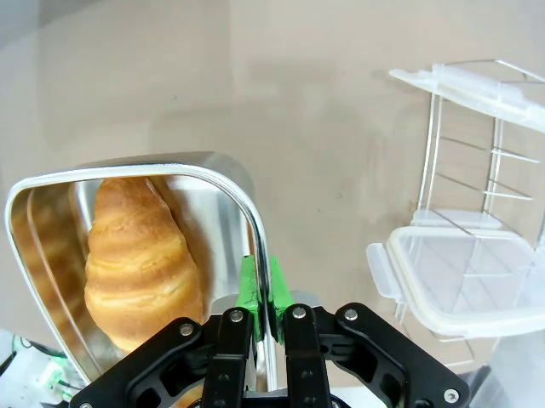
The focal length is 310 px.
Q: Give me the depth of the spot at x=479, y=65.
A: 260 millimetres
Q: The spot at x=445, y=187 vs the spot at x=20, y=280: is the first one nearer the camera?
A: yes
Q: Estimate the distance between the camera and the spot at x=143, y=117.
A: 297 millimetres
Q: Between the spot at x=479, y=65 and the spot at x=71, y=103, how far is it?
A: 467 millimetres
Q: dist the spot at x=63, y=393 to the spot at x=513, y=189?
A: 1063 millimetres
Q: Need depth of the spot at x=71, y=103 from the camera.
A: 293 millimetres
